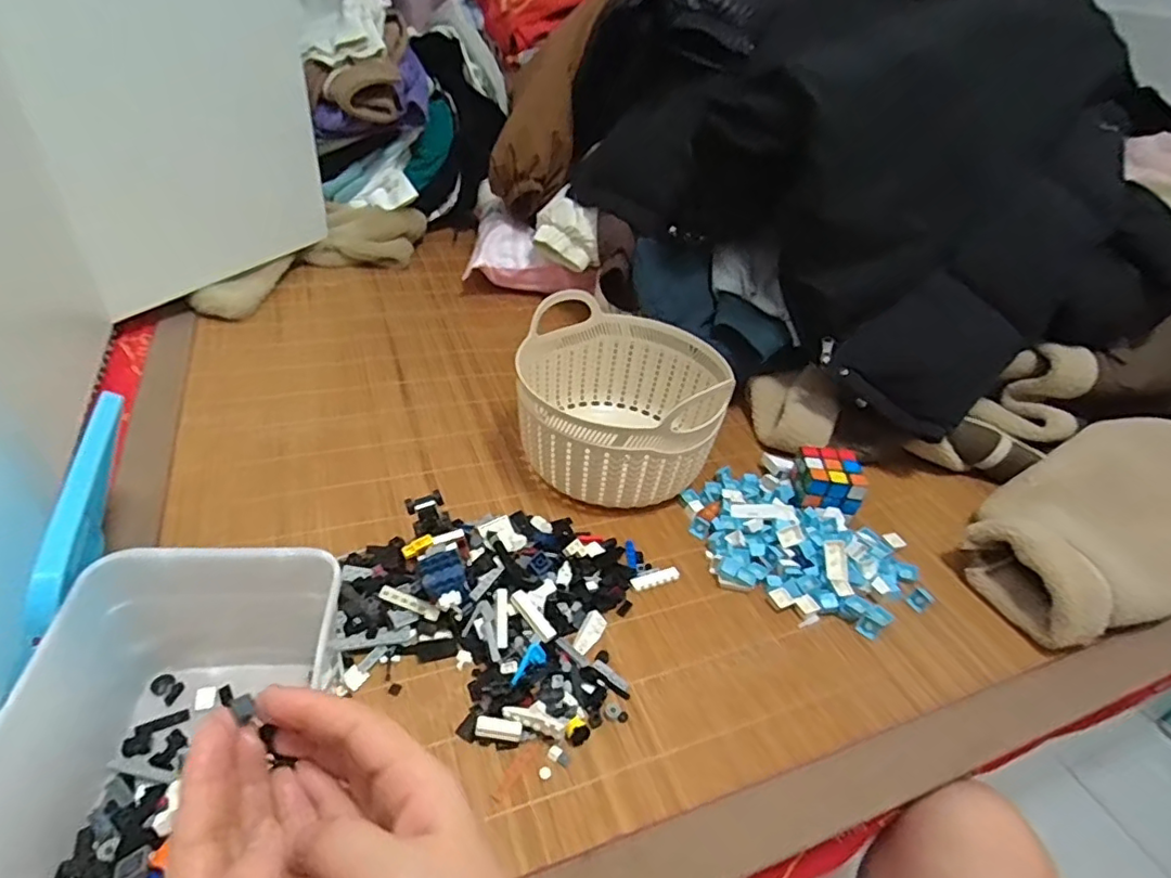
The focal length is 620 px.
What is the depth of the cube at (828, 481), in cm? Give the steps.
Edges: (791, 480), (867, 480)
Real size: about 8.0 cm
Size in the image = 867 - 791 = 76 px
Depth = focal length * real size / size in the image = 620 * 8.0 / 76 = 65.3 cm
